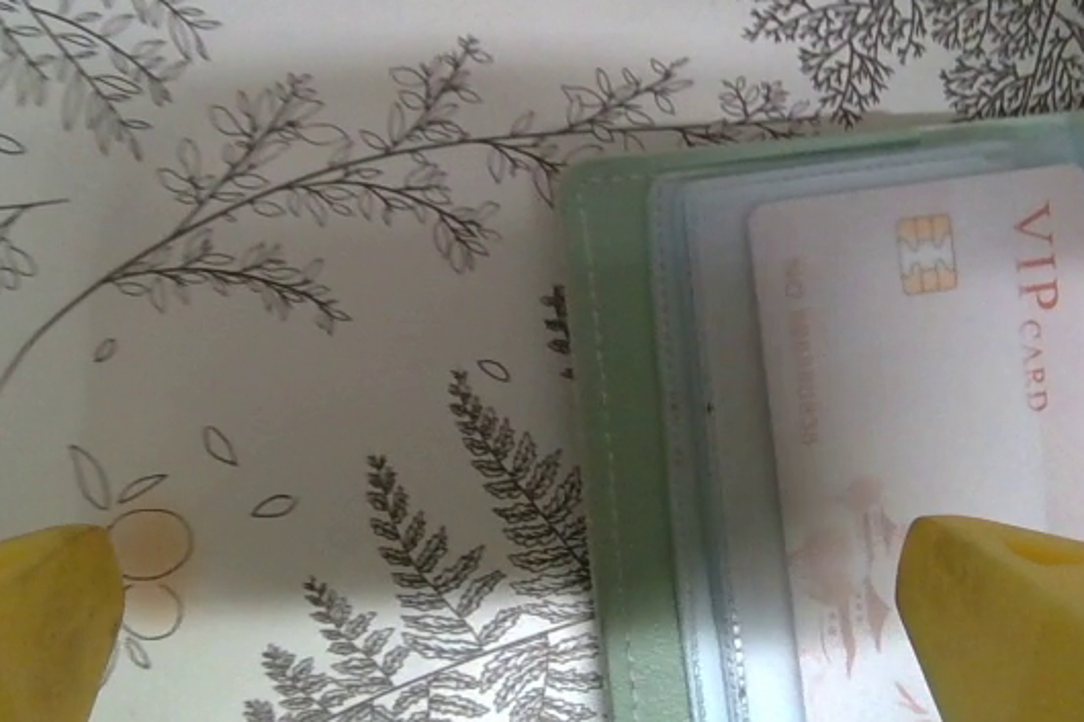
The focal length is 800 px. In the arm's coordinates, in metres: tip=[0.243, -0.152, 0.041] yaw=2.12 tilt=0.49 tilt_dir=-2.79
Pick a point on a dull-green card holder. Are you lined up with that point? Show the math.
Dull-green card holder: pixel (665, 590)
Where the gripper would land: (492, 493)
Gap right in the image ≈ 0.024 m
Gap up in the image ≈ -0.012 m
Image right, in the arm's axes = (cos(yaw), sin(yaw)) = (cos(2.12), sin(2.12)) = (-0.522, 0.853)
Image up, in the arm's axes = (-sin(yaw), cos(yaw)) = (-0.853, -0.522)
Move = gap right × image right + gap up × image up = 0.024 × (-0.522, 0.853) + (-0.012) × (-0.853, -0.522) = (-0.002, 0.027) m
Goal = tip + move = (0.243, -0.152) + (-0.002, 0.027) = (0.241, -0.125) m
Distance to move = √((-0.002)² + 0.027²) = 0.027 m
Lined up (within 0.02 m)? 0.027 ≥ 0.02, so no
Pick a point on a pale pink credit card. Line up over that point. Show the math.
Pale pink credit card: pixel (933, 326)
Where the gripper would land: (492, 493)
Gap right in the image ≈ 0.066 m
Gap up in the image ≈ 0.025 m
Image right, in the arm's axes = (cos(yaw), sin(yaw)) = (cos(2.12), sin(2.12)) = (-0.522, 0.853)
Image up, in the arm's axes = (-sin(yaw), cos(yaw)) = (-0.853, -0.522)
Move = gap right × image right + gap up × image up = 0.066 × (-0.522, 0.853) + 0.025 × (-0.853, -0.522) = (-0.056, 0.043) m
Goal = tip + move = (0.243, -0.152) + (-0.056, 0.043) = (0.187, -0.109) m
Distance to move = √((-0.056)² + 0.043²) = 0.071 m
Already lined up (within 0.02 m)? 0.071 ≥ 0.02, so no
